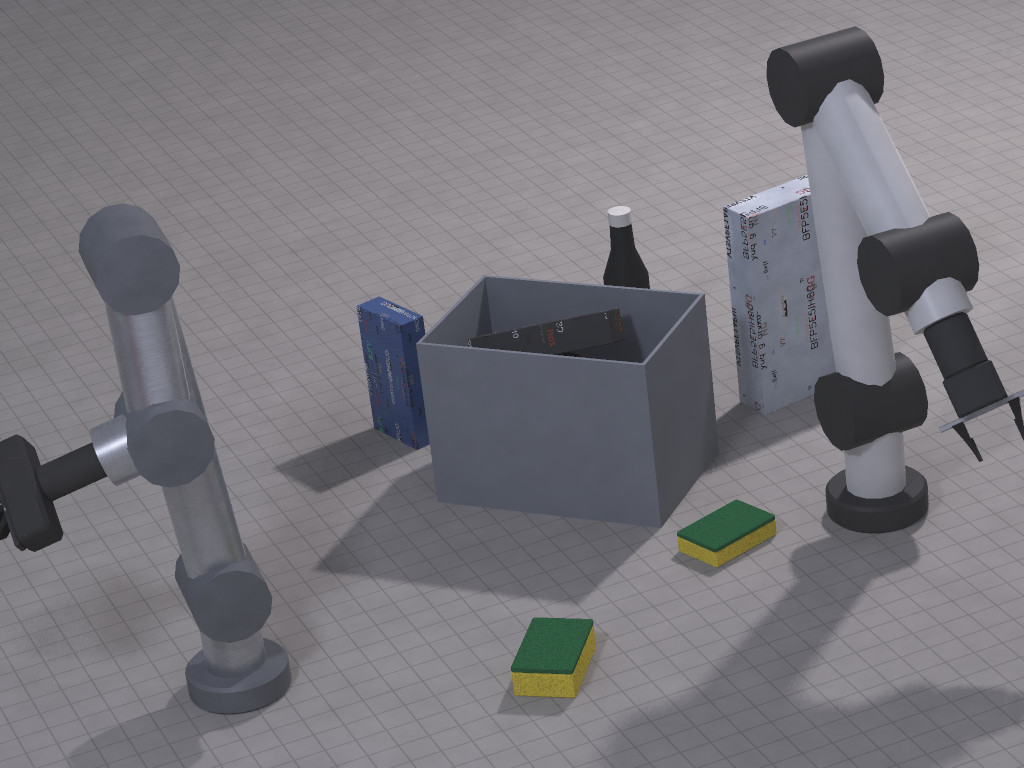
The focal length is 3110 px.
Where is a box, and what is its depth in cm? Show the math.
Pixel: (394, 370)
Edge pixels: (388, 301), (408, 445)
Size in pixels = √((408 − 388)² + (445 − 301)²) = 145 px
True size ≈ 19.1 cm
Distance from the camera = focal length × true size ÷ size in pixels = 3110 × 19.1 ÷ 145 = 409.7 cm
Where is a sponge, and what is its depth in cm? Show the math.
Pixel: (553, 657)
Edge pixels: (516, 656), (590, 658)
Size in pixels = √((590 − 516)² + (658 − 656)²) = 74 px
True size ≈ 8.4 cm
Distance from the camera = focal length × true size ÷ size in pixels = 3110 × 8.4 ÷ 74 = 353.0 cm
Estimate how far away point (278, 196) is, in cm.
482.2
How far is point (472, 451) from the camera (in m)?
3.813
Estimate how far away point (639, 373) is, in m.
3.660
